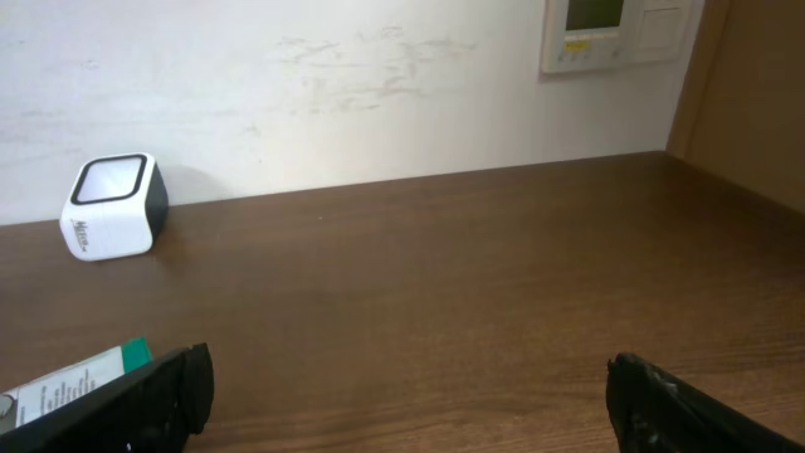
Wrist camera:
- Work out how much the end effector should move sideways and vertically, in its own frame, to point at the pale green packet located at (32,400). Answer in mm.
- 257 mm left and 158 mm down.
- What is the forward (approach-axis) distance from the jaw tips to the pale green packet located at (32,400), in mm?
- Approx. 133 mm.
